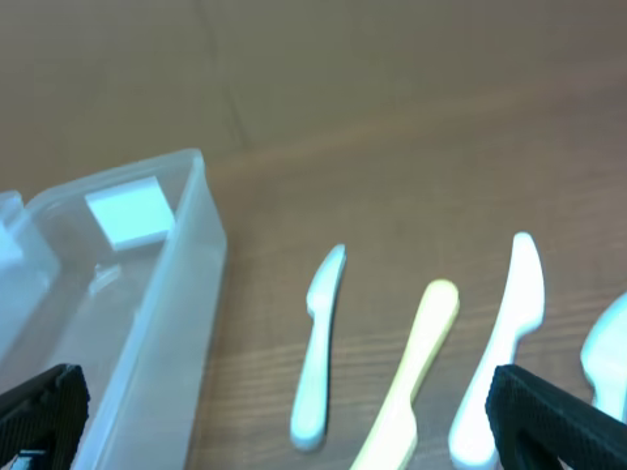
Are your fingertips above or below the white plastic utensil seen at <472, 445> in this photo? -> above
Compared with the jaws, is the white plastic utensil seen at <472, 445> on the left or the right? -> right
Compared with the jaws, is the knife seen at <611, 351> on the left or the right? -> right
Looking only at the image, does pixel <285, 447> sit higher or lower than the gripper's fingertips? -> lower
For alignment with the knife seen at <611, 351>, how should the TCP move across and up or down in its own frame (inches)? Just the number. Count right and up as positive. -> 7.3, -3.5
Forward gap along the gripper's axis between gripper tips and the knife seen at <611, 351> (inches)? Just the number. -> 4.6
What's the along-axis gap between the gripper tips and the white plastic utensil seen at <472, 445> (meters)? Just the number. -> 0.083
